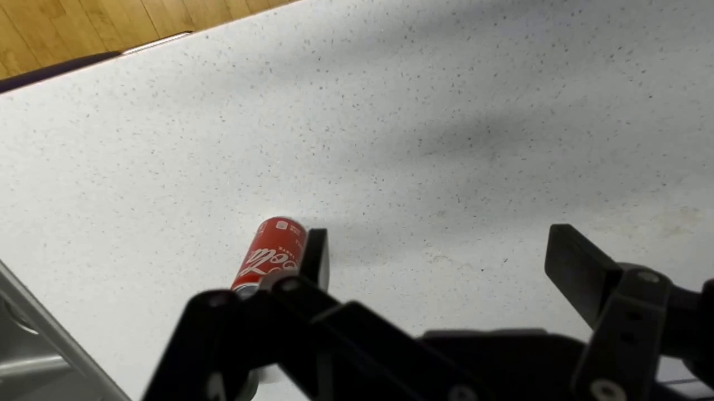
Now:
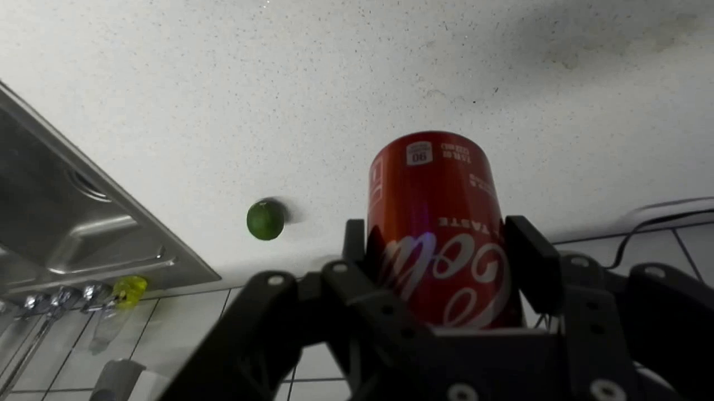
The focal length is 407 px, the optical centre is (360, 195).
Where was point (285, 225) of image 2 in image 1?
[261, 385]
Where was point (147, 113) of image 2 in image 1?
[120, 257]
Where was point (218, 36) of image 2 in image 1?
[218, 189]
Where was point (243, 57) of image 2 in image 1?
[242, 210]
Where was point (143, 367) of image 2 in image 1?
out of view
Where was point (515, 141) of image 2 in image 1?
[521, 309]
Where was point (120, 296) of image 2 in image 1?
out of view
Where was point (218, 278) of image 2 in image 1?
out of view
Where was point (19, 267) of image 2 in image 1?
out of view
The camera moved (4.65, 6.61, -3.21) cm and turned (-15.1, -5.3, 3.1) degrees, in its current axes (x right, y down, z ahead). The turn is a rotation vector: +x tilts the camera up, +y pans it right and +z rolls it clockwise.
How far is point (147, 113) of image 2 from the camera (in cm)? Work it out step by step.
Match in image 1: (120, 257)
Lens distortion: small
Without the rotation = (120, 257) rotated by (15.1, 5.3, -3.1) degrees = (171, 160)
Shift in y = 160 − 113 = 47 px
Pixels from centre = 160 − 195 = -35 px
Depth = (focal length × move down − pixels from centre × move ahead) / shift = (407 × 6.61 − (-35) × (-3.21)) / 47 = (2690.27 − 112.35) / 47 = 2577.92 / 47 = 54.8 cm
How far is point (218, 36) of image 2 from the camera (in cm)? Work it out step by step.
Match in image 1: (218, 189)
Lens distortion: small
Without the rotation = (218, 189) rotated by (15.1, 5.3, -3.1) degrees = (252, 87)
Shift in y = 87 − 36 = 51 px
Pixels from centre = 87 − 195 = -108 px
Depth = (focal length × move down − pixels from centre × move ahead) / shift = (407 × 6.61 − (-108) × (-3.21)) / 51 = (2690.27 − 346.68) / 51 = 2343.59 / 51 = 46.0 cm
